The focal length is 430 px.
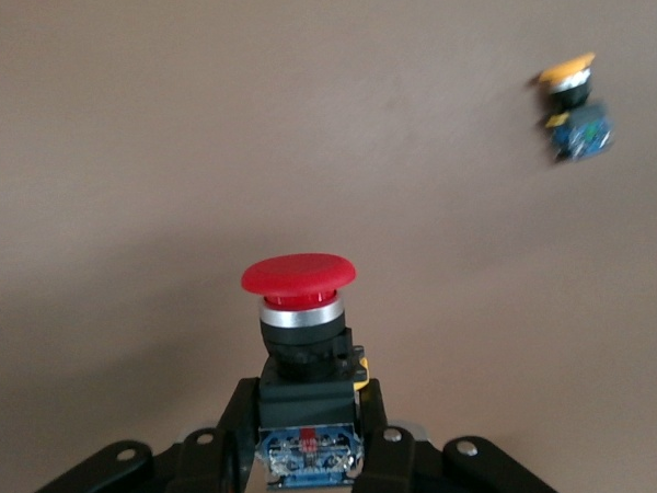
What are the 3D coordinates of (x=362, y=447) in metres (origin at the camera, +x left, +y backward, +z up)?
(-0.011, -0.135, -0.064)

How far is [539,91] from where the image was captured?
1.171ft

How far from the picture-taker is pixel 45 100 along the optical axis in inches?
12.60

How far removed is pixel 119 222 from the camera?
0.338 m

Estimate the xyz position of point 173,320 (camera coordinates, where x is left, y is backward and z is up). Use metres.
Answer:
(0.128, -0.353, -0.061)

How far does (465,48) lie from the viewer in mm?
346

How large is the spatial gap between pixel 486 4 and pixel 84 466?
39.5cm

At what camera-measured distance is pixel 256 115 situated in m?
0.337

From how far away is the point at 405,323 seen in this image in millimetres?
374

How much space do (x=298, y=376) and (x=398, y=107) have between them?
267 mm

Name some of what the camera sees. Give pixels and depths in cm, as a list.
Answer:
- button [298, 311]: 13.5 cm

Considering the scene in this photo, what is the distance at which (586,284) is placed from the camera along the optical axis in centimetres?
38.7

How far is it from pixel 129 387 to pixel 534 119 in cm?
41.3

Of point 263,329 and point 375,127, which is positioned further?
point 375,127

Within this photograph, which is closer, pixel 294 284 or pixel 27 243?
pixel 294 284

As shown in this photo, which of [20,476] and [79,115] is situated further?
[20,476]

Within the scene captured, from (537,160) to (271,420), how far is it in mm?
330

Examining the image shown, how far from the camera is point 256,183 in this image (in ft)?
1.130
